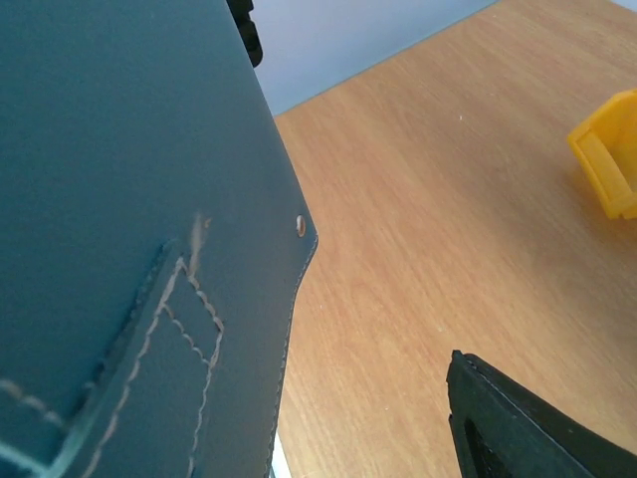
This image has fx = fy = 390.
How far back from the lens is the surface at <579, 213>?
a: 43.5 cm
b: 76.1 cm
a

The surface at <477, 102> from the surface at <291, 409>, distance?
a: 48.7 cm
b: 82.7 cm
a

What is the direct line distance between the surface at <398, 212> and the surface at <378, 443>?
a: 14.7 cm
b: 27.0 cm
b

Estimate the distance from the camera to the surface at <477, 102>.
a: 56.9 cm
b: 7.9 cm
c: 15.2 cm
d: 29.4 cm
a

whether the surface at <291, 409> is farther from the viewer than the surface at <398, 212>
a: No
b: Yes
a

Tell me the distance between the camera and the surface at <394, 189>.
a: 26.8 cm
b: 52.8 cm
b

